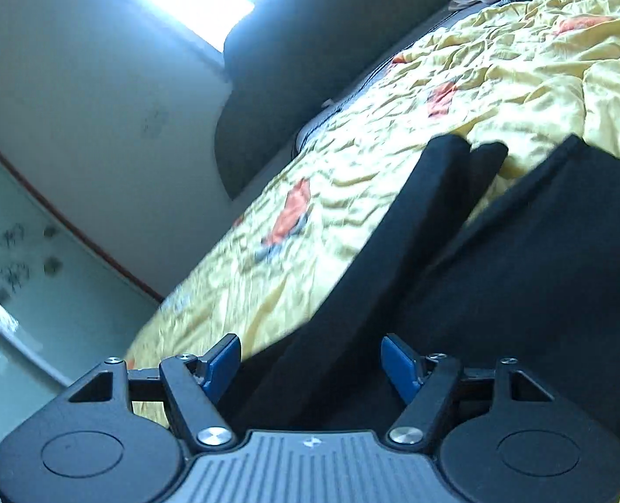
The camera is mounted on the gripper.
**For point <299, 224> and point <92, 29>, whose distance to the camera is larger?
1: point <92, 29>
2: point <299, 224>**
1: point <92, 29>

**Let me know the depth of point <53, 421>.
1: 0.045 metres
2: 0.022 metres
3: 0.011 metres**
1: 0.045 metres

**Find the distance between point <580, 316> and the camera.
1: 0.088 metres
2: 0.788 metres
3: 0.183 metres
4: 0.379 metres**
1: 0.088 metres

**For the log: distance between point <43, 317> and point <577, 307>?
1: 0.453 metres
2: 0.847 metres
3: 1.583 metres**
3: 1.583 metres

